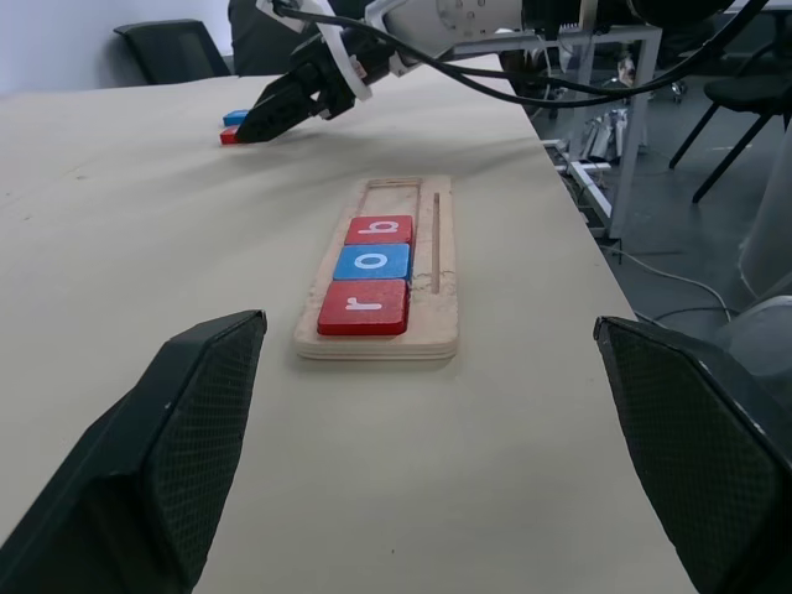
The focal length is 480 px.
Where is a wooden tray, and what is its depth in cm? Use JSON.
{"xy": [430, 337], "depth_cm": 16.5}
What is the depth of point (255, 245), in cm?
24.9
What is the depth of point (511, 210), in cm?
26.2
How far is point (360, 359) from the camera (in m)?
0.17
